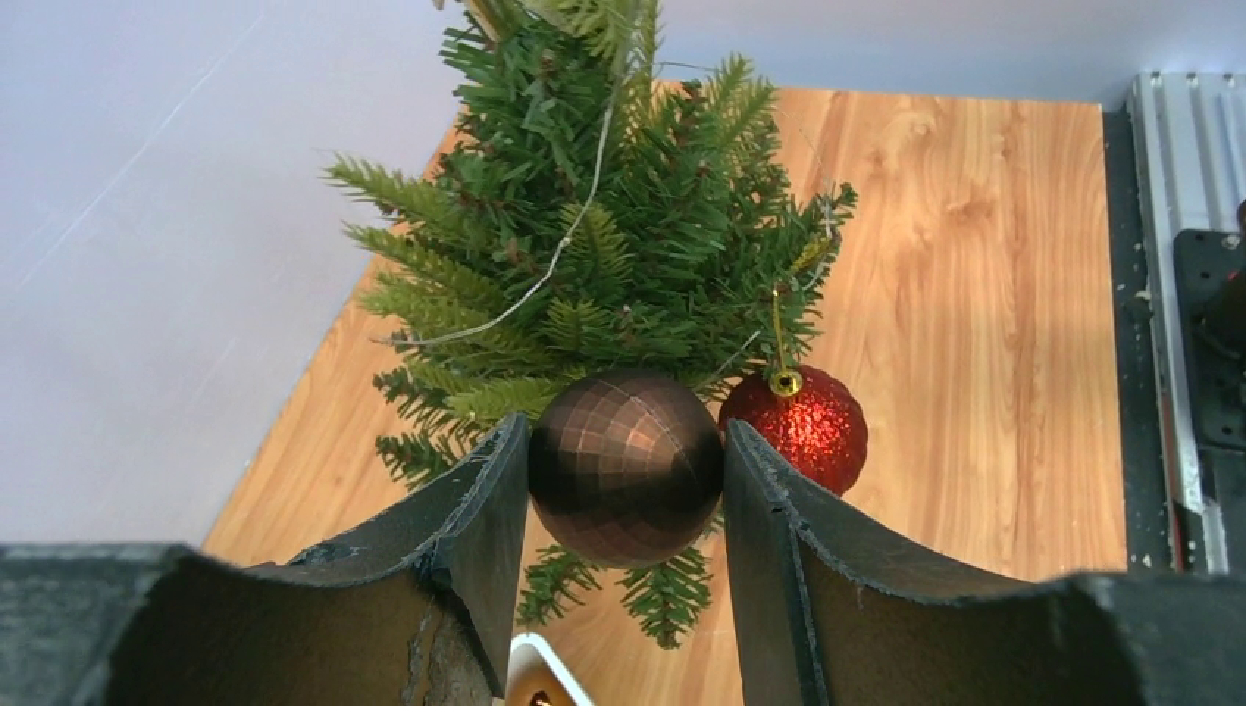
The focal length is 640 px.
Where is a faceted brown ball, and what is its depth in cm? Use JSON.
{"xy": [626, 465], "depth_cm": 13.3}
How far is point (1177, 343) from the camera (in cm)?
49.4
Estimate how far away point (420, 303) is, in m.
0.20
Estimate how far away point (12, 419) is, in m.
0.41
